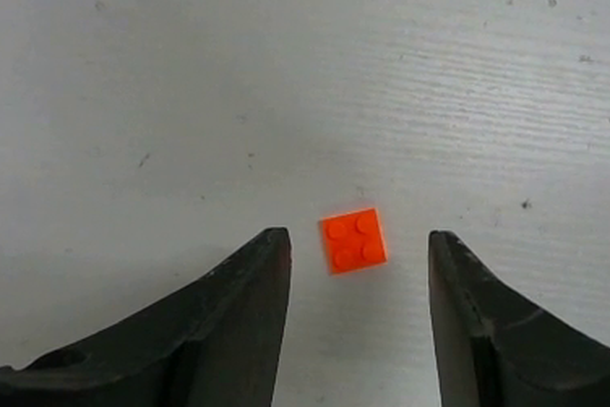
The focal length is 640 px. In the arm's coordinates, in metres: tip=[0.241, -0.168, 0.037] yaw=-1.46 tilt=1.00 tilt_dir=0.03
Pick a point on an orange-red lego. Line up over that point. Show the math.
Orange-red lego: pixel (352, 239)
Going straight down, the gripper lands at: (357, 240)
Gap right in the image ≈ -0.001 m
Gap up in the image ≈ 0.000 m
Image right, in the arm's axes = (cos(yaw), sin(yaw)) = (cos(-1.46), sin(-1.46)) = (0.111, -0.994)
Image up, in the arm's axes = (-sin(yaw), cos(yaw)) = (0.994, 0.111)
Move = gap right · image right + gap up · image up = -0.001 · (0.111, -0.994) + 0.000 · (0.994, 0.111) = (0.000, 0.001) m
Goal = tip + move = (0.241, -0.168) + (0.000, 0.001) = (0.241, -0.167) m
Distance to move = √(0.000² + 0.001²) = 0.001 m
Already lined up (within 0.02 m)? 0.001 < 0.02, so yes
